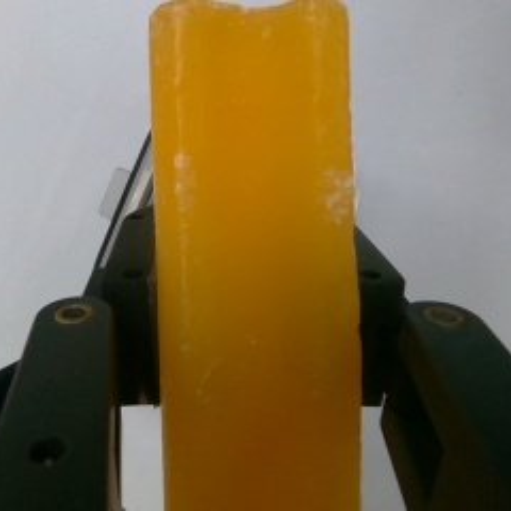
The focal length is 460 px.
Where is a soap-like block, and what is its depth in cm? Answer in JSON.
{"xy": [250, 64], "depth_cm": 7.7}
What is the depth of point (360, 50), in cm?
23.4
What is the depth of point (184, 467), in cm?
7.8
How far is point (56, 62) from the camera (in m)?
0.262
